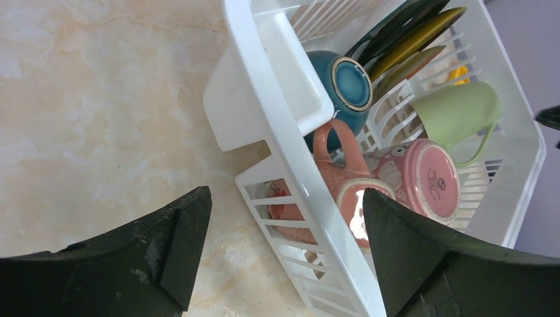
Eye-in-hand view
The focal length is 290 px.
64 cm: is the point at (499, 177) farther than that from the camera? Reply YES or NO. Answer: NO
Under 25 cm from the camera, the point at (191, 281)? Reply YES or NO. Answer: YES
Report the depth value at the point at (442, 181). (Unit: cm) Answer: It's roughly 27.0 cm from the lens.
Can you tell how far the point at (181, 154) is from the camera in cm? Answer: Somewhere near 26.7 cm.
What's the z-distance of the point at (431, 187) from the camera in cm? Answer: About 25.7 cm from the camera.
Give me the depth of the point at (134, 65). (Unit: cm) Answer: It's about 26.0 cm away.
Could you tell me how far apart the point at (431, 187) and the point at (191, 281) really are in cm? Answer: They're about 22.0 cm apart.
